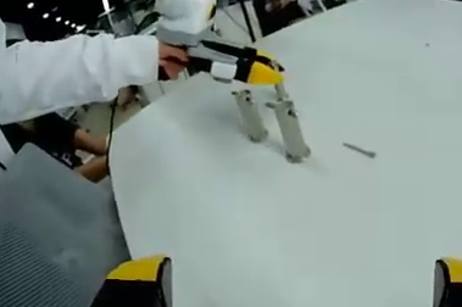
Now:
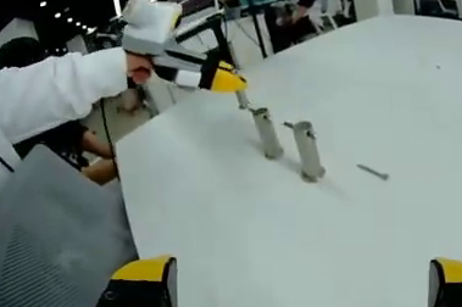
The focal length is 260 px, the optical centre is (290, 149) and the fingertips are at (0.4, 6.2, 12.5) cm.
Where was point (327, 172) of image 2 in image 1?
[312, 152]
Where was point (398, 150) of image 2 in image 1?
[388, 129]
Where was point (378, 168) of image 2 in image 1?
[365, 146]
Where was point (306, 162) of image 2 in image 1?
[289, 142]
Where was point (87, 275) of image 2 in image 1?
[81, 275]
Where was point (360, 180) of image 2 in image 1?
[348, 160]
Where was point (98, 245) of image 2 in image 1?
[91, 243]
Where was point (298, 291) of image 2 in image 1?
[287, 277]
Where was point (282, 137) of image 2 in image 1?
[265, 118]
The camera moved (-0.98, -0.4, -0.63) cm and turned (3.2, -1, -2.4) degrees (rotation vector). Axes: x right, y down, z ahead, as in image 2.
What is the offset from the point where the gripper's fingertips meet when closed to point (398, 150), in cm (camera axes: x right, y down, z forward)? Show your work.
Match in image 1: (388, 129)
Lens distortion: small
Corrected for the turn = (388, 129) rotated by (-3.2, 1, 2.4) degrees = (393, 148)
Parallax in x = 393 - 398 = -5 px, too small to triangulate
Estimated depth ≈ 28.7 cm
Right of the camera ≈ 12.6 cm
Down from the camera ≈ 0.1 cm
From the fingertips = (right, down, depth) - fingertips = (12.6, 0.1, 28.7) - (0.4, 6.2, 12.5) = (12.2, -6.1, 16.2) cm
Between the fingers? no
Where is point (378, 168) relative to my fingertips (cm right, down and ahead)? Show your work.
Match in image 1: (365, 146)
Lens distortion: small
Corrected for the turn = (365, 146) rotated by (-3.2, 1, 2.4) degrees = (370, 164)
Parallax in x = 370 - 378 = -8 px, too small to triangulate
Estimated depth ≈ 27.2 cm
Right of the camera ≈ 9.6 cm
Down from the camera ≈ 2.1 cm
From the fingertips = (right, down, depth) - fingertips = (9.6, 2.1, 27.2) - (0.4, 6.2, 12.5) = (9.2, -4.1, 14.7) cm
Between the fingers? no
